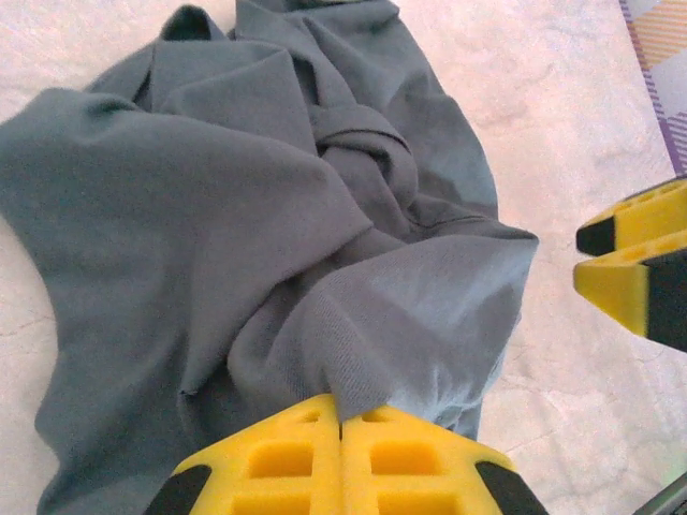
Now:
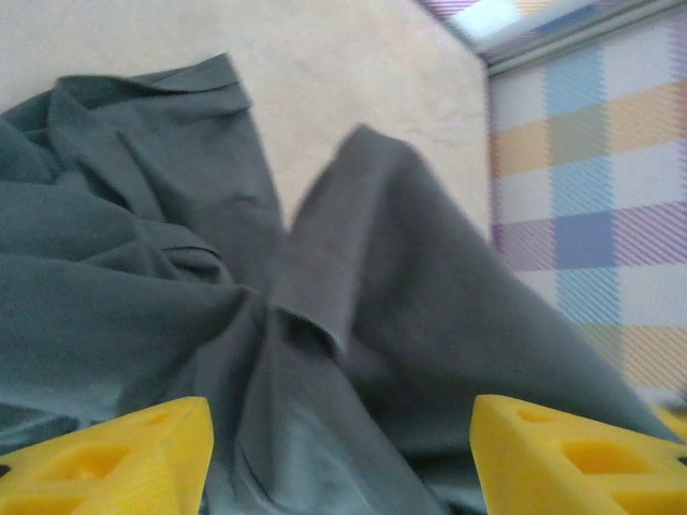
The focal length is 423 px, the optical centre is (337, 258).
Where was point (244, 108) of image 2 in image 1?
[394, 15]
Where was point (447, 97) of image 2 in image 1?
out of view
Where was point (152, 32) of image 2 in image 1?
out of view
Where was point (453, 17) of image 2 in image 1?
out of view
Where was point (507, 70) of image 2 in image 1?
out of view
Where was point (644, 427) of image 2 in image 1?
on the gripper
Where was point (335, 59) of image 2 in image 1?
out of view
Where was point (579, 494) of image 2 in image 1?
on the gripper
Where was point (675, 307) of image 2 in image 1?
out of view
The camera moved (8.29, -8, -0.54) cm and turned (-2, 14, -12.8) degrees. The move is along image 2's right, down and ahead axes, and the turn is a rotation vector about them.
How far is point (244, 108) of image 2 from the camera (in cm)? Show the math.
Same point in image 1: (394, 15)
Lens distortion: small
Without the rotation = (394, 15) rotated by (2, -14, 12.8) degrees = (345, 7)
Disparity in x = 345 - 244 = 101 px
Pixels from centre = 345 - 337 = 8 px
Depth = (focal length * move right - pixels from centre * move ahead) / disparity = (423 * 8.29 - 8 * (-0.54)) / 101 = (3506.67 - (-4.32)) / 101 = 3510.99 / 101 = 34.8 cm
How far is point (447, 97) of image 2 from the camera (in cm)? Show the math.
Same point in image 1: out of view, so can't triangulate
Depth ≈ 62.2 cm
